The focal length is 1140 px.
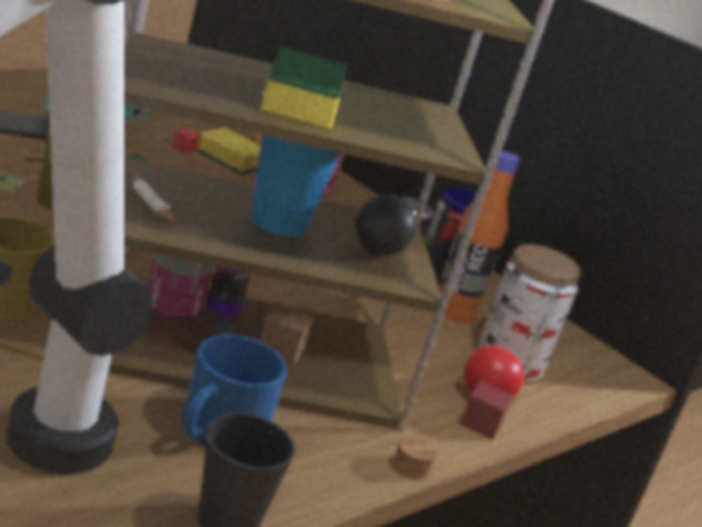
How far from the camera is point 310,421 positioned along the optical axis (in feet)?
3.991

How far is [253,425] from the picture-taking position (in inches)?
40.65

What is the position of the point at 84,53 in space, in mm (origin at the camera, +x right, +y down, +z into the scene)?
(-199, -157, 833)

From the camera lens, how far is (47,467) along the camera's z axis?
1019 mm

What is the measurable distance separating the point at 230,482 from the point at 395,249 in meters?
0.353

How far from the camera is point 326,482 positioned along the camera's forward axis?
113.1 centimetres

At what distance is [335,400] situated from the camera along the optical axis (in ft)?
4.081

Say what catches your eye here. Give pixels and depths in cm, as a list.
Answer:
- cup (289, 185): 119.0 cm
- sponge (303, 88): 109.6 cm
- bottle (481, 245): 147.0 cm

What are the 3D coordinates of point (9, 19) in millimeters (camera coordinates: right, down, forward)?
(-238, -169, 772)

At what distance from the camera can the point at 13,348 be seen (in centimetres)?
118.1

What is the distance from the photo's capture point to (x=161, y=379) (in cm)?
119.8

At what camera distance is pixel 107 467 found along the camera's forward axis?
105.6 cm
